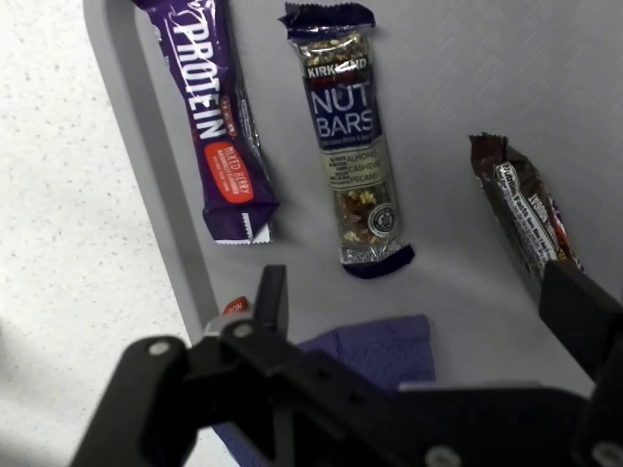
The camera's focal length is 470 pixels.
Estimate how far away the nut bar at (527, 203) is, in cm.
24.3
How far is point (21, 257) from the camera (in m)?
0.335
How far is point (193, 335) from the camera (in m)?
0.329
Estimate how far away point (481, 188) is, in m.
0.277
